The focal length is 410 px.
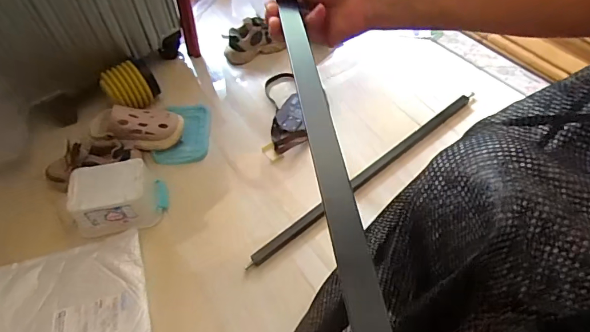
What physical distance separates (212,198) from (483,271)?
0.71 metres

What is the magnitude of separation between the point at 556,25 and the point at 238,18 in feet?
3.32

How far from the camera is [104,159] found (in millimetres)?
889

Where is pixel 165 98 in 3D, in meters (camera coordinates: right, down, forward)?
(-0.342, -0.177, 1.095)

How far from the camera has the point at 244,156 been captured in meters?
0.97

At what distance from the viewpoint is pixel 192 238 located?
86.1 centimetres

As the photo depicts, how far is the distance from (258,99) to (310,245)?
45.5 centimetres

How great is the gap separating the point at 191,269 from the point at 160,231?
0.11m

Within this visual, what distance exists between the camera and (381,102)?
3.386 feet

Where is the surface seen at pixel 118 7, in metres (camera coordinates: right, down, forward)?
(-0.420, -0.375, 0.984)

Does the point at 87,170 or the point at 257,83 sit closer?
the point at 87,170

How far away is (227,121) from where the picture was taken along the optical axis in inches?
39.59

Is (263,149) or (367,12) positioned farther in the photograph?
(263,149)

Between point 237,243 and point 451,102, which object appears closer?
point 237,243

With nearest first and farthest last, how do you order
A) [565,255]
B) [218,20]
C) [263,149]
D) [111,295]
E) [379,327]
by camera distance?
[379,327]
[565,255]
[111,295]
[263,149]
[218,20]

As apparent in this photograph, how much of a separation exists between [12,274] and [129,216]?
241 mm

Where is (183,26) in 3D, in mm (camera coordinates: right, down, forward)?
(-308, -384, 1144)

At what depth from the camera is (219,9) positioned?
53.20 inches

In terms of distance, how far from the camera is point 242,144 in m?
0.99

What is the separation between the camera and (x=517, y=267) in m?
0.27

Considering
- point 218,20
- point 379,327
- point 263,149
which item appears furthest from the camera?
point 218,20

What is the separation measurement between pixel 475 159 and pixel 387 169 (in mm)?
620

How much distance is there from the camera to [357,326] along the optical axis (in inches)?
8.09
